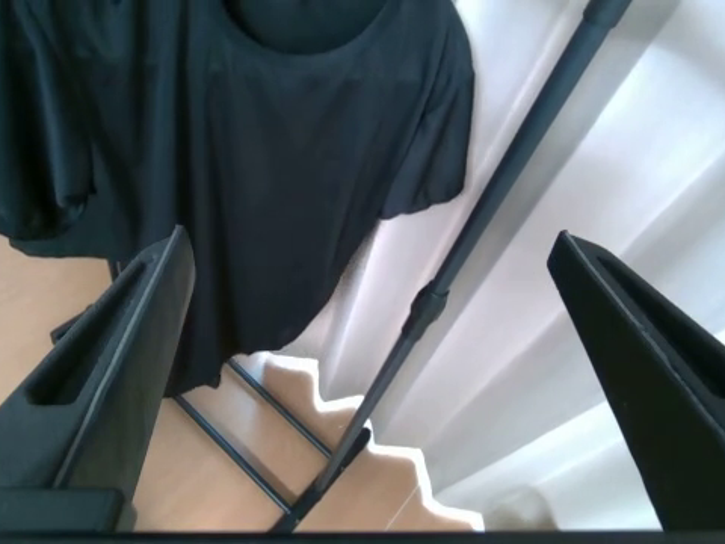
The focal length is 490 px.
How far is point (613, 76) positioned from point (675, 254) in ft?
0.717

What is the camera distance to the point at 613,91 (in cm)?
47.9

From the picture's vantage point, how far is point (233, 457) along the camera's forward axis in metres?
1.149

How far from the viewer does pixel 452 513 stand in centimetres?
120.9

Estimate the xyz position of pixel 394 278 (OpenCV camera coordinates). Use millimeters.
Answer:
(56, 12, 886)

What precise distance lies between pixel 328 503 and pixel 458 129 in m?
0.942

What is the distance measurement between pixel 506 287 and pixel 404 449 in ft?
2.309

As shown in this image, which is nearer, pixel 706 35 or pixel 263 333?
pixel 706 35

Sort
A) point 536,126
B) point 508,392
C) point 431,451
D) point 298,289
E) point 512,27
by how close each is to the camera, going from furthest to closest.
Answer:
point 431,451, point 508,392, point 298,289, point 512,27, point 536,126

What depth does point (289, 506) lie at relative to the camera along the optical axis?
1.106 meters

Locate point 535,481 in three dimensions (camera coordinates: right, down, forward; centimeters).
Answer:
(33.0, 40.1, 94.6)

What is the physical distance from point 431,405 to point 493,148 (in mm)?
587

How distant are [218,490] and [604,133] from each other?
105.6 centimetres

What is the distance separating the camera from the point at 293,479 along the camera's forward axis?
116.2 centimetres

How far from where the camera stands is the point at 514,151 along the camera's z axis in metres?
0.374

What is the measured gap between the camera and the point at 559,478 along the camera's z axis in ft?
2.941

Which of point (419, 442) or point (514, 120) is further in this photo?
point (419, 442)

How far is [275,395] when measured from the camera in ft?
4.216

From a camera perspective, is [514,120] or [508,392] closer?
[514,120]

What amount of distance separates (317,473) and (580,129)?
98.5cm

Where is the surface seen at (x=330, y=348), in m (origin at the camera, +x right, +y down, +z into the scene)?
(-0.079, 0.178, 1.140)

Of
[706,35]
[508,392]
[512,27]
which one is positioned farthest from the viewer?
[508,392]

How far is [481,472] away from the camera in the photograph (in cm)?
98.3
